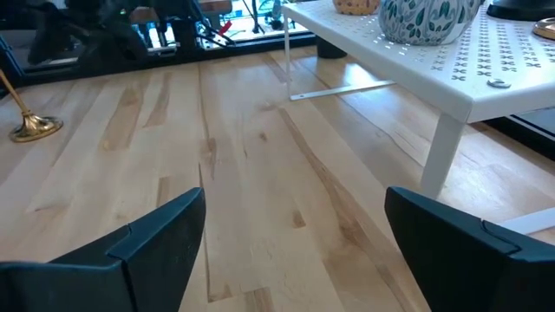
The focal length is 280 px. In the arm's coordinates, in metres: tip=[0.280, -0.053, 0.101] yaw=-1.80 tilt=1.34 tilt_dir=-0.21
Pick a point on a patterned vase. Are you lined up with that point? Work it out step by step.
Patterned vase: at (419, 22)
Spot straight below the gripper: below the image
Error right in the image ≈ 0.087 m
Error up in the image ≈ 0.118 m
Image right, in the arm's axes = (cos(yaw), sin(yaw)) = (cos(-1.80), sin(-1.80)) = (-0.227, -0.974)
Image up, in the arm's axes = (-sin(yaw), cos(yaw)) = (0.974, -0.227)
Move = error right · image right + error up · image up = 0.087 · (-0.227, -0.974) + 0.118 · (0.974, -0.227) = (0.095, -0.112) m
Target = tip + move = (0.280, -0.053) + (0.095, -0.112) = (0.375, -0.165) m
Distance to move = √(0.095² + (-0.112)²) = 0.147 m
Lined up (within 0.02 m)? 0.147 ≥ 0.02, so no
